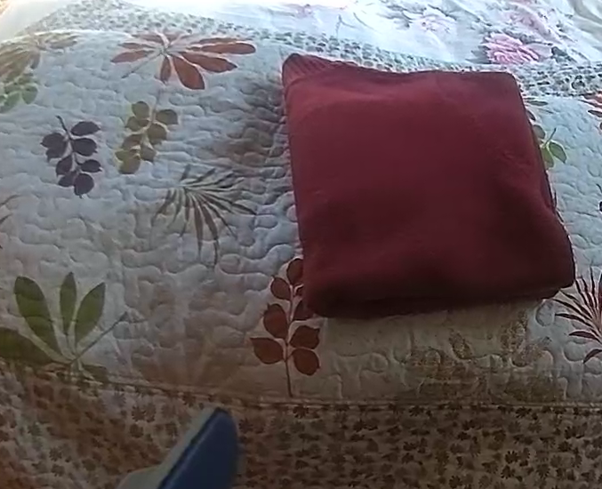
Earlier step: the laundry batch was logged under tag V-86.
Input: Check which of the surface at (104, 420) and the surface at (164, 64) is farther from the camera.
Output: surface at (164, 64)
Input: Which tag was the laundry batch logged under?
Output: The batch was logged under tag V-86.
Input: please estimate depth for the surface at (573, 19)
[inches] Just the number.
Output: 45.2
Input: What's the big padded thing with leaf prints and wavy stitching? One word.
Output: Quilt
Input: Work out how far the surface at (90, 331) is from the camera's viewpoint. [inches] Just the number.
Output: 18.3
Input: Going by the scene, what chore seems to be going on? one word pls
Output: Folding
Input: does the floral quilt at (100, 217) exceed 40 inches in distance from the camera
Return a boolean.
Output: False
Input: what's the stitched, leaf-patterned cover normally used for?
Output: covering a bed
